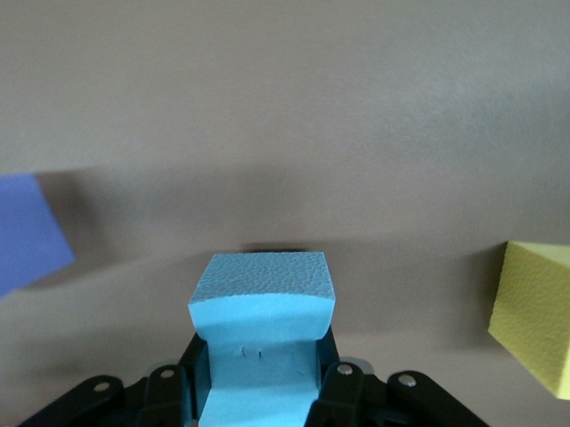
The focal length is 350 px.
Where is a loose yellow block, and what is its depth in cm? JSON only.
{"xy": [534, 312], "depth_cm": 17.8}
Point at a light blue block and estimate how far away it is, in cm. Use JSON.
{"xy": [263, 286], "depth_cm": 13.9}
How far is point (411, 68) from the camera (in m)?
0.188
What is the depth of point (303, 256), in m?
0.177
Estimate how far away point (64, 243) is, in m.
0.213
